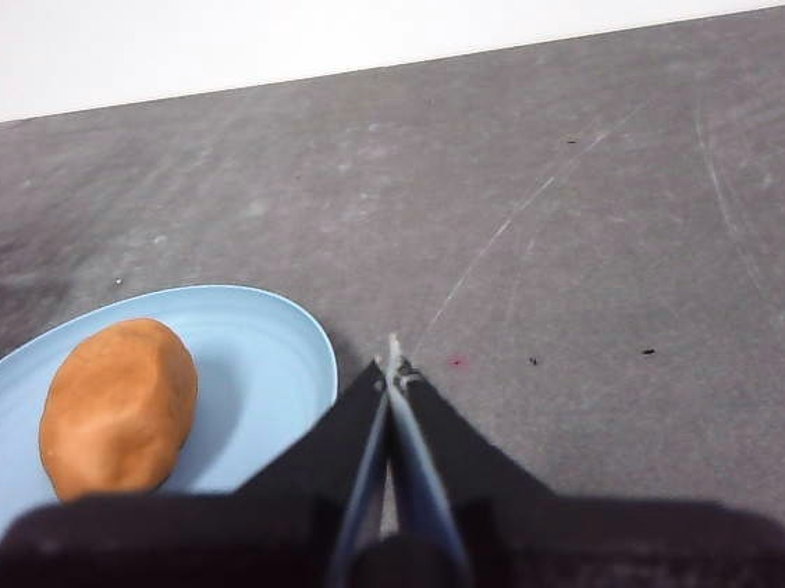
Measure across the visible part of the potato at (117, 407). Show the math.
True span: about 6.3 cm
Opposite edges: (41, 417), (195, 397)
Span in the image = sqrt((195 - 41)^2 + (417 - 397)^2) = 155 px
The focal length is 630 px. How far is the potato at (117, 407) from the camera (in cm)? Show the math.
Depth = focal length * true span / span in the image = 630 * 6.3 / 155 = 25.6 cm
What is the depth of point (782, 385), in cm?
26.7
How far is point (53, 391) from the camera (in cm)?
25.5
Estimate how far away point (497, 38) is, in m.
0.74
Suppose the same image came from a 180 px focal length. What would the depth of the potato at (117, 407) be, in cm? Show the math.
Depth = focal length * true span / span in the image = 180 * 6.3 / 155 = 7.3 cm
